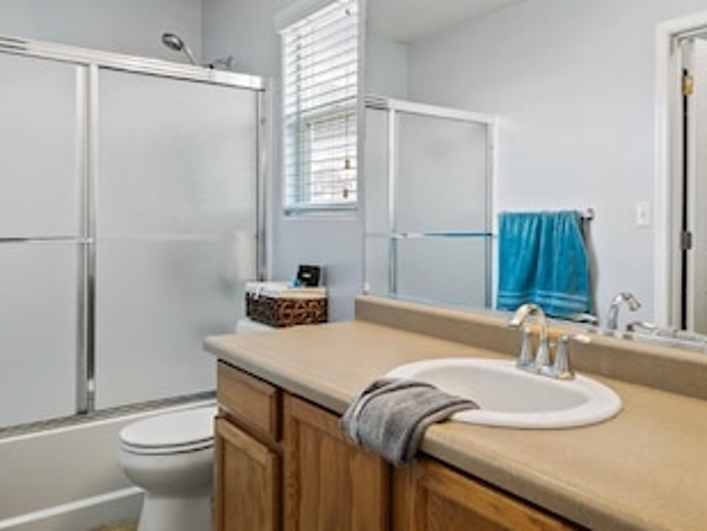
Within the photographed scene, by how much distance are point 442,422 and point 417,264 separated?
97cm

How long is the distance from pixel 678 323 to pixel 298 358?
874 mm

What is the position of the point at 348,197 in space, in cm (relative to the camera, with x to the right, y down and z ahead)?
(-1, -25, 235)

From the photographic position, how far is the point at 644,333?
1294 millimetres

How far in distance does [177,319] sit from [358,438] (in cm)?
182

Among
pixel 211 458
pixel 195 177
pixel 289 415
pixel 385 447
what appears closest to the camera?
pixel 385 447

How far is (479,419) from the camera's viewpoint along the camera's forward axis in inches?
42.2

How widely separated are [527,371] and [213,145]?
6.35 feet

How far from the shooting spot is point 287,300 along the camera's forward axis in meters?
2.45

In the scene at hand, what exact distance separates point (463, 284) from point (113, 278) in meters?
1.53

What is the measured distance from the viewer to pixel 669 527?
70 centimetres

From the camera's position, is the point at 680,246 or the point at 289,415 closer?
the point at 680,246

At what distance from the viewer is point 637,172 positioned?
4.23 ft

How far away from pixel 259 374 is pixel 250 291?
3.64ft

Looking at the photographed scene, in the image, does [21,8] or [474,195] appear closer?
[474,195]

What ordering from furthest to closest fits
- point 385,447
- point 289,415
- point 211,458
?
point 211,458, point 289,415, point 385,447

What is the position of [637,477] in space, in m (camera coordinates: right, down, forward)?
(0.38, 0.28, 0.83)

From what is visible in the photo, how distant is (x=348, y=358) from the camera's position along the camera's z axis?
63.0 inches

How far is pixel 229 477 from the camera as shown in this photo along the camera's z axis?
180cm

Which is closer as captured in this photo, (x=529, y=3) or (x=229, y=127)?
(x=529, y=3)

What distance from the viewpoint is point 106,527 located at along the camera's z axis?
8.39 feet

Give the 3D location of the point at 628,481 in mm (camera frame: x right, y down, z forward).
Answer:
(358, 278, 815)

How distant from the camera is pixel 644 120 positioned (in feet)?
4.17
